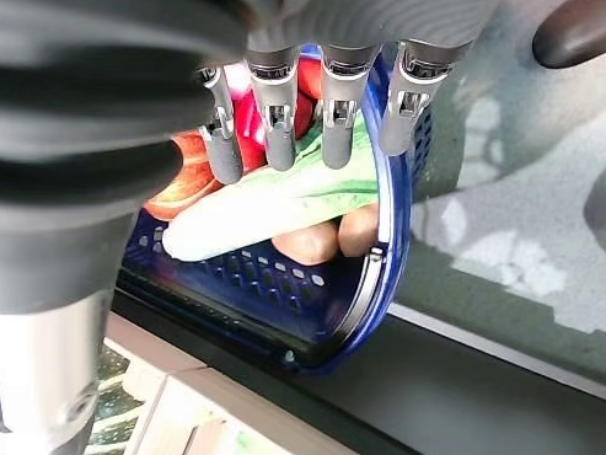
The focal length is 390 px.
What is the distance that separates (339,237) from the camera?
526mm

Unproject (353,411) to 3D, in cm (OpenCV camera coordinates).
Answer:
(5.0, 18.5, 38.1)

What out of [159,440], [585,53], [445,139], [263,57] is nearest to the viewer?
[263,57]

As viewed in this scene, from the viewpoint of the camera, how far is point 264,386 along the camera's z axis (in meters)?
0.382

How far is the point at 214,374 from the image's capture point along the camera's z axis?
1.253 ft

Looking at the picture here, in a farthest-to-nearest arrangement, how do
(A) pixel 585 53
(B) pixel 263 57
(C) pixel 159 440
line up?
(A) pixel 585 53, (C) pixel 159 440, (B) pixel 263 57

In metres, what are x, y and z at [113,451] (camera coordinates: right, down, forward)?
(-0.194, 0.230, 0.385)

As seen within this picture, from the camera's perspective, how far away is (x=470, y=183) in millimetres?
684

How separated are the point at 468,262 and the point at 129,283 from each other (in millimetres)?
575

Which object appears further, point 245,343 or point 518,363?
point 518,363

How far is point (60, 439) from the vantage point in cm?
6.6

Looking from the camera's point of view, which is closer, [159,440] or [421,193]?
[159,440]

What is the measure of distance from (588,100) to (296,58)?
0.603 meters

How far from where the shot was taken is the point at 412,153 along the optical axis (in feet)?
1.089

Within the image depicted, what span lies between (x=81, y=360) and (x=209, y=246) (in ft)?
1.523

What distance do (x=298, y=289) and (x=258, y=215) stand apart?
122mm

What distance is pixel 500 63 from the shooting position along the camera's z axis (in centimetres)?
61.1

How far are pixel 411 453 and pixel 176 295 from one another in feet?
1.054

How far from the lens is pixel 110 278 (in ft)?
0.205

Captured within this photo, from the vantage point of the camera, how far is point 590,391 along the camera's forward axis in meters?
0.653

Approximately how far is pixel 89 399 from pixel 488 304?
765 millimetres

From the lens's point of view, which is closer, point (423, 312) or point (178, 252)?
point (178, 252)

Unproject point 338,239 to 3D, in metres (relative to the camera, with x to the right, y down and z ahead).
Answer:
(0.048, 0.016, 0.531)
